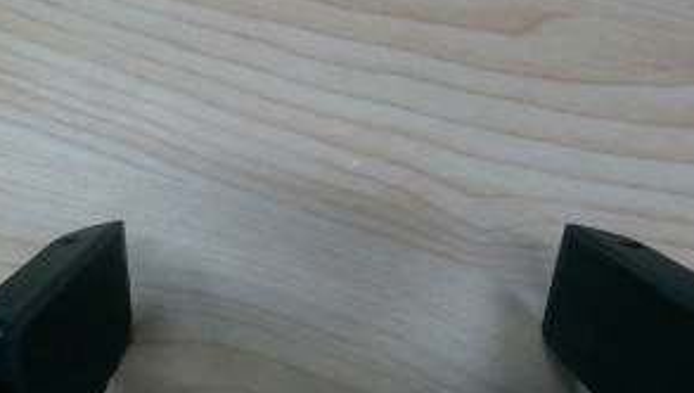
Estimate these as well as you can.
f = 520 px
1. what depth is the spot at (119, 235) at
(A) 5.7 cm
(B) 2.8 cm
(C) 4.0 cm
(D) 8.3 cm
D
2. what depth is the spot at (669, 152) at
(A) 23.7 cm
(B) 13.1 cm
B
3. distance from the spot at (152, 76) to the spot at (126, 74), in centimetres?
0.7 cm.
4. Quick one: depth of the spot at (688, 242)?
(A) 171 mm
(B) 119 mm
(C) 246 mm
B
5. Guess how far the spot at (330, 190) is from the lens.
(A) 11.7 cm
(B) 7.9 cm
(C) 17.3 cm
A
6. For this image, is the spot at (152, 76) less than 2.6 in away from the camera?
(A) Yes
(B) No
B
